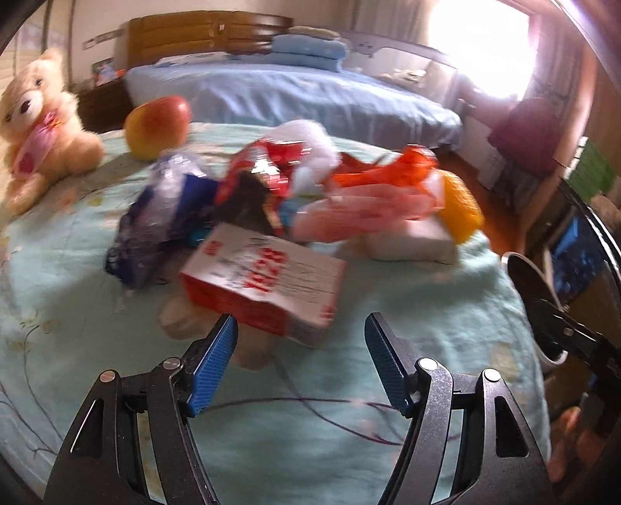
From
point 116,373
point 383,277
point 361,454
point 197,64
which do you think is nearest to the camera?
point 116,373

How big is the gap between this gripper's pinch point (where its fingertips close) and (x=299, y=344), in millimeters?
17

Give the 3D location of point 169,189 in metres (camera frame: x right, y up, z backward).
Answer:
(-0.082, 0.041, -0.131)

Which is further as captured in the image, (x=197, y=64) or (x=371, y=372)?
(x=197, y=64)

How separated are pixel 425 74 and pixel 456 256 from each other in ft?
6.335

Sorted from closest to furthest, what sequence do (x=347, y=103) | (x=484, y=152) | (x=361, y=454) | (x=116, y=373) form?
(x=116, y=373)
(x=361, y=454)
(x=347, y=103)
(x=484, y=152)

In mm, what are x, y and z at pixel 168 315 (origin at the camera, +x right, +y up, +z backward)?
(-82, -38, -131)

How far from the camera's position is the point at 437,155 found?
1.231 metres

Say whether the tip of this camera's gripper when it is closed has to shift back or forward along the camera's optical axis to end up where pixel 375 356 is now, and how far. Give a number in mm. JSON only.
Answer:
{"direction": "back", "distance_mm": 35}

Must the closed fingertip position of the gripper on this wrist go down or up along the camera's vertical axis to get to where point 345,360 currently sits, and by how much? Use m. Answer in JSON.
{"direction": "down", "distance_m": 0.027}

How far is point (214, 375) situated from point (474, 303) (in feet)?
0.693

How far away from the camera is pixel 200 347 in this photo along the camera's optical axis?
8.3 cm

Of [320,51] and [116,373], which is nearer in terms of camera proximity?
[116,373]

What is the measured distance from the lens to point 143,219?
12.5 cm

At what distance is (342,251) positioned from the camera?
0.187 m

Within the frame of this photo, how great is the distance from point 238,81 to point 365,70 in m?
1.951

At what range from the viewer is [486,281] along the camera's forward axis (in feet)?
0.613

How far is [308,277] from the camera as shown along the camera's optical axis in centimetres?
12.9

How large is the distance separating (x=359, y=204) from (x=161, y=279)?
143 millimetres

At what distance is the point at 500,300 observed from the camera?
175mm

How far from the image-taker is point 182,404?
58mm

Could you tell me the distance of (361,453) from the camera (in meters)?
0.092

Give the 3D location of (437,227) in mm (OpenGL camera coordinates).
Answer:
(122, 25, -185)

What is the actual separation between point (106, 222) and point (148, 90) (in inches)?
30.32

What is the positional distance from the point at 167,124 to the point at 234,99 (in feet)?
0.722

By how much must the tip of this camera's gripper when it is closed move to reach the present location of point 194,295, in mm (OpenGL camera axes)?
(-62, 11, -1)

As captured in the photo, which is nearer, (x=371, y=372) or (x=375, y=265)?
(x=371, y=372)
